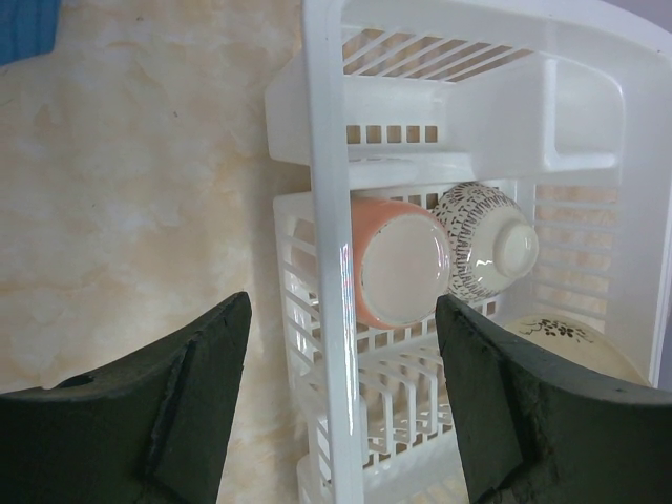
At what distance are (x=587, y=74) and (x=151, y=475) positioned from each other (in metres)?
0.33

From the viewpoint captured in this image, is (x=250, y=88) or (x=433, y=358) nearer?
(x=250, y=88)

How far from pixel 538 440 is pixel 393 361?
30.4 centimetres

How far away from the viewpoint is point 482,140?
0.33 m

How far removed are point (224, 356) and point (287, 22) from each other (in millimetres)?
264

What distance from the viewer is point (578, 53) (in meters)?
0.27

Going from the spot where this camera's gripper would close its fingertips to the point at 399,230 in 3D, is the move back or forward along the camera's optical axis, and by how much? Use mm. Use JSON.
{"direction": "forward", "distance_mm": 98}

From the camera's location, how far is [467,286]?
1.174 ft

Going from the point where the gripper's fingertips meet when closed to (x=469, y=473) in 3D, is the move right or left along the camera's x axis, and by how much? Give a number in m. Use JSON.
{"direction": "right", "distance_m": 0.034}

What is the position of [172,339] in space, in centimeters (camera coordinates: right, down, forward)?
(-4.3, 2.2, 10.3)

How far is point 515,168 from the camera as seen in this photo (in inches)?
12.48

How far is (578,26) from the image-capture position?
23.5 centimetres

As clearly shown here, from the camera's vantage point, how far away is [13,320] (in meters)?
0.25

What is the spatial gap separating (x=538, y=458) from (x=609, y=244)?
1.055 ft

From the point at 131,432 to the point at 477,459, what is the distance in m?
0.08

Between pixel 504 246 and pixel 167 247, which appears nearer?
pixel 167 247

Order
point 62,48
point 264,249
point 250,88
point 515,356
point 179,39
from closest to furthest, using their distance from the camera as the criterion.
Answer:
point 515,356, point 62,48, point 179,39, point 250,88, point 264,249

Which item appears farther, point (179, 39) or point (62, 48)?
point (179, 39)

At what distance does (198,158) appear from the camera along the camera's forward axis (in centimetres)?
28.1

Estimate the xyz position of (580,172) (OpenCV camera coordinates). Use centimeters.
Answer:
(18.9, -6.3, 32.1)

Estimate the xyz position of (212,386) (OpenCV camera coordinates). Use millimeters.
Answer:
(-34, 36, 109)

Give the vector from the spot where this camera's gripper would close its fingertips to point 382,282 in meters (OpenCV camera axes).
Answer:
(0.024, -0.001, 0.098)

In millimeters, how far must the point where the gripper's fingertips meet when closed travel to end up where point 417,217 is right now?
120

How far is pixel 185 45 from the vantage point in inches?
10.48

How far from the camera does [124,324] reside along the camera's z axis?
27.6 cm

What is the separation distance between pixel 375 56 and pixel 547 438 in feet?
0.92

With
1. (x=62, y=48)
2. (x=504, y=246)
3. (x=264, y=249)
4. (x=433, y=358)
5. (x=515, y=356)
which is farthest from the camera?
(x=433, y=358)
